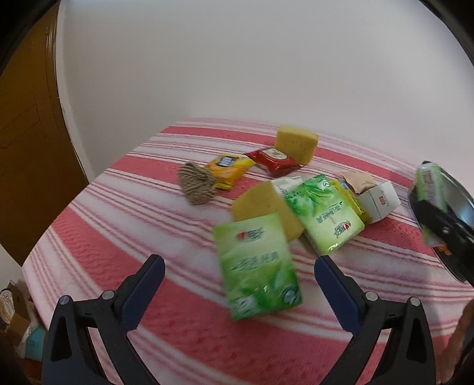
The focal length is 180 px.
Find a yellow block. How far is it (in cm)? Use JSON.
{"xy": [298, 143], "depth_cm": 26.1}
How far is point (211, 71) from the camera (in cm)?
39.9
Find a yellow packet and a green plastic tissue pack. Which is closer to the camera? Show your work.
Yellow packet: at (227, 167), depth ≈ 24.0 cm
Green plastic tissue pack: at (260, 284), depth ≈ 11.3 cm
Depths: 11.3 < 24.0
Closer: green plastic tissue pack
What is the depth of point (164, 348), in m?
0.10
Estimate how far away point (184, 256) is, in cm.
16.8
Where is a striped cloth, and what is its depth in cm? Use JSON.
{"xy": [134, 213], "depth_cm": 21.0}
